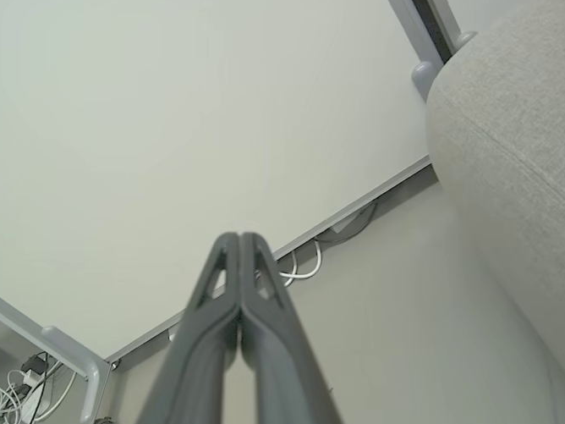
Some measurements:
What is the range offset of the spot at pixel column 307, row 268 behind the spot at pixel column 163, row 84? Reply in plain English. -> 23 cm behind.
What is the range offset of the spot at pixel column 152, row 228 behind the spot at pixel column 232, row 19? Reply in plain English. -> 17 cm behind.
What is the range offset of the spot at pixel column 425, row 192 behind the spot at pixel column 477, row 40? Reply in plain English. -> 43 cm behind.
Can you estimate how far the spot at pixel column 232, row 19 is from the spot at pixel column 477, row 40? Reply in plain English. -> I'd say 36 cm.
Estimate the distance that separates the spot at pixel column 307, row 268 and the spot at pixel column 163, row 84. Reply in plain English. -> About 48 cm apart.
In the actual world, the spot at pixel column 425, row 192 is how far from the spot at pixel column 152, row 228? Reply in plain English. -> That's roughly 56 cm.
